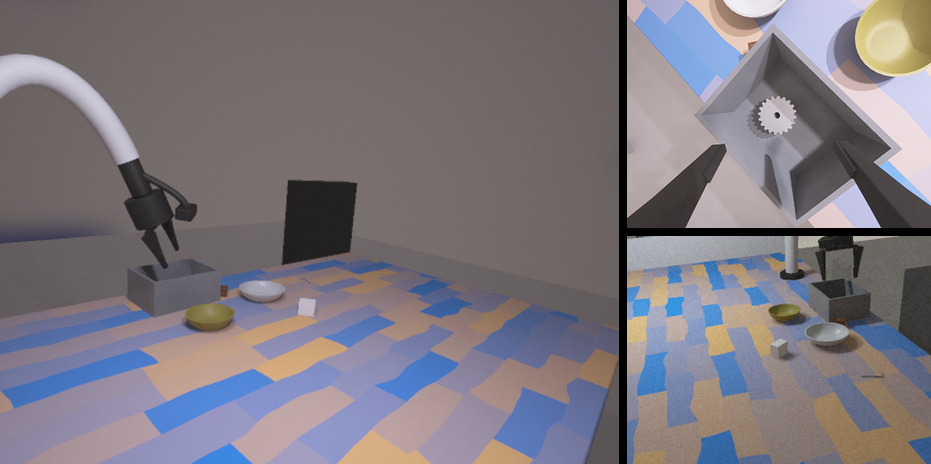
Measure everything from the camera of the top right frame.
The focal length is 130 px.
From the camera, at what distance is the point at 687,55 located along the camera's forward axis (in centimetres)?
20.7

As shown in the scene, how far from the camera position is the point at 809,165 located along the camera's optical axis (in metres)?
0.18

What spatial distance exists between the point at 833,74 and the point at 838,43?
1.65 inches

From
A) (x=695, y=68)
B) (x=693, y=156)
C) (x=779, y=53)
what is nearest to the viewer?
(x=779, y=53)

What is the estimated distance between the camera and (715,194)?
46.87 inches

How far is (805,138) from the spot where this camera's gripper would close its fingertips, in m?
0.09

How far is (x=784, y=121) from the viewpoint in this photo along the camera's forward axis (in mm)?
162

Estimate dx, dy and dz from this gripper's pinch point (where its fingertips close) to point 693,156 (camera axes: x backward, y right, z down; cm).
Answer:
(-110.5, -81.5, 38.2)

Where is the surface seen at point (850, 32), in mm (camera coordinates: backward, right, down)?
(-165, 94, -107)

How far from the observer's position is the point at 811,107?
0.18m

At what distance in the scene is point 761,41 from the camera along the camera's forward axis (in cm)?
11.5

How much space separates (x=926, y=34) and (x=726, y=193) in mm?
1478

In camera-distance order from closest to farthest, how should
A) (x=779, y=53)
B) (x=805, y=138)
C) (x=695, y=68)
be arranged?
(x=779, y=53)
(x=805, y=138)
(x=695, y=68)

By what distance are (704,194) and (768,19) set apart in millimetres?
1547

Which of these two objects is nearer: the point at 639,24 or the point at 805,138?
the point at 805,138

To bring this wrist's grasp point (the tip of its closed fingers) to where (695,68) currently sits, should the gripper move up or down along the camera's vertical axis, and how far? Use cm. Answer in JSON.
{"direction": "up", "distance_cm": 10.0}

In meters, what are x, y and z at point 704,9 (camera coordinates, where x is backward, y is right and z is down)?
(-0.196, -0.115, -0.164)

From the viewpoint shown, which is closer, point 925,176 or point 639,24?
point 925,176

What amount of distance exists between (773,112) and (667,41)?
22.3cm

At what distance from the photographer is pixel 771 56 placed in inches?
5.81

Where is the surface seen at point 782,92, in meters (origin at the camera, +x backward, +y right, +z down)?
(-0.182, 0.005, -0.031)

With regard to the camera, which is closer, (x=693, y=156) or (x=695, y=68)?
(x=695, y=68)

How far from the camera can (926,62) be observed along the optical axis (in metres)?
0.13

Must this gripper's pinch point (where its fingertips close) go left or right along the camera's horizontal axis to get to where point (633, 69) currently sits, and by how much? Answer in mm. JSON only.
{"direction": "left", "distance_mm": 1445}

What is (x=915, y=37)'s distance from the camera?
0.487ft

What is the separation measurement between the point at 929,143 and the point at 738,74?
24.6 centimetres

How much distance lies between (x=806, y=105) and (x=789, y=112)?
3.3 centimetres
